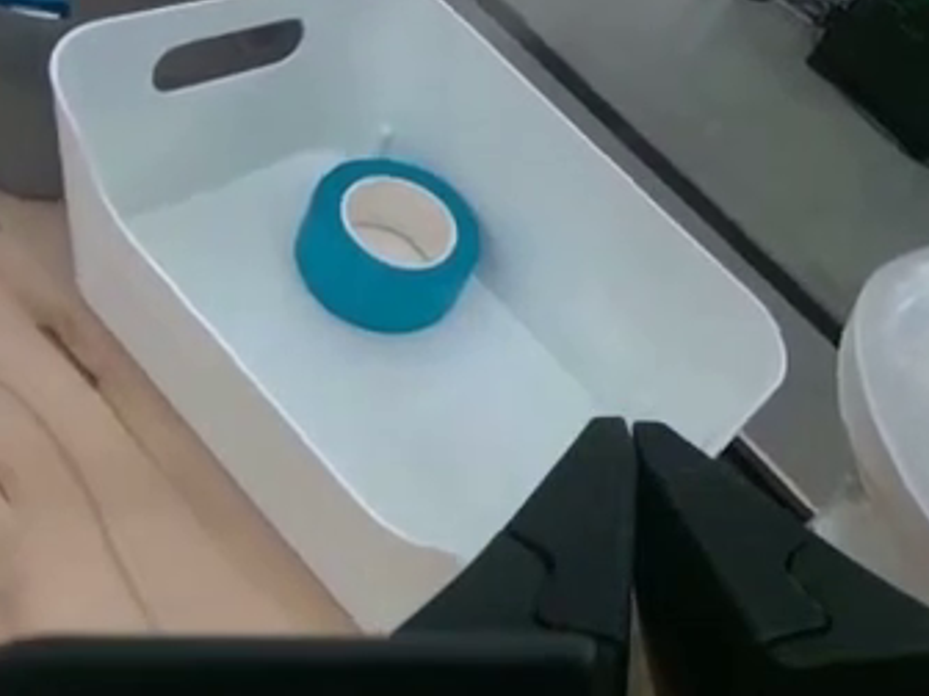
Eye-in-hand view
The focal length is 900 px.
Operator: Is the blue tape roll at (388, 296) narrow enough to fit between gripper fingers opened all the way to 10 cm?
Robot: yes
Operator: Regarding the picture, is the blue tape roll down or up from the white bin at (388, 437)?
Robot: up
